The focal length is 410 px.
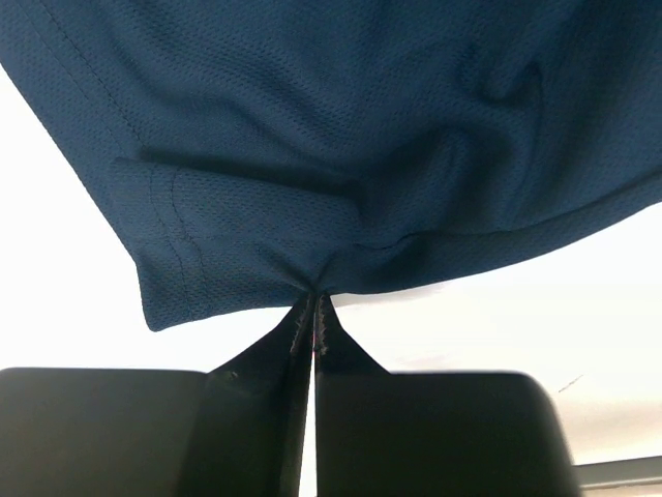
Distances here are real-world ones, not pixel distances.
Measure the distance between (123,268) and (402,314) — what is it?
107 mm

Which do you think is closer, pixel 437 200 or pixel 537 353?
pixel 437 200

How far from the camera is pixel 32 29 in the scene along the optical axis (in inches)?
4.31

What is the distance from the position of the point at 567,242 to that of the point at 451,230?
3.4cm

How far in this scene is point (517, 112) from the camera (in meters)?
0.111

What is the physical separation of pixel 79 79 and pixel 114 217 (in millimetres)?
44

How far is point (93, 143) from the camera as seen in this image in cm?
12.6

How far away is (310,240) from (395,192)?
0.031 meters

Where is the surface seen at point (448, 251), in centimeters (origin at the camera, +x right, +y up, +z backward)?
(3.7, 0.0, -12.9)

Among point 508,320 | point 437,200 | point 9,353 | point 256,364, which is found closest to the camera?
point 256,364

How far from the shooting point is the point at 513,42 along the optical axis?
104mm

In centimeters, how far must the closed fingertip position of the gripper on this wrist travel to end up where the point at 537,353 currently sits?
8.6

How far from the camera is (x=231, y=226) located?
13.2 centimetres

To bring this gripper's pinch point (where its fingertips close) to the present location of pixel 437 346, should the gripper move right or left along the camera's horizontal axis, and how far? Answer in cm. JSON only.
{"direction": "right", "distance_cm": 4.7}

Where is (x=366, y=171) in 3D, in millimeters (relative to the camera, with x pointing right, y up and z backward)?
(11, 25, -126)

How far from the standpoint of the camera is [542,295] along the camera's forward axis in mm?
138

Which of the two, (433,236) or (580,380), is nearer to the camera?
(433,236)

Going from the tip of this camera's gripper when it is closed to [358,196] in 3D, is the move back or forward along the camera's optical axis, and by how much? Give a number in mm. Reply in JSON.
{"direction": "back", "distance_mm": 21}

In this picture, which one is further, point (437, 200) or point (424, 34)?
point (437, 200)

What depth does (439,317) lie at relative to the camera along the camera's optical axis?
0.148 m

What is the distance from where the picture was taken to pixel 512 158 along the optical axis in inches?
4.52

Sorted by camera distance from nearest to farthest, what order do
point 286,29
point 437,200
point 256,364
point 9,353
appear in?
1. point 256,364
2. point 286,29
3. point 437,200
4. point 9,353

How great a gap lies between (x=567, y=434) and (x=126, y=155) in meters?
0.201

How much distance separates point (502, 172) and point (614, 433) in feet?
0.424

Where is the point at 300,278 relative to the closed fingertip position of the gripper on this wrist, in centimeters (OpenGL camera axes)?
(-0.5, 0.8, 0.6)

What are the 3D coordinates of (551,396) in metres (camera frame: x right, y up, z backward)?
(0.088, -0.057, -0.160)

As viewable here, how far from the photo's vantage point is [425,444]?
30 mm
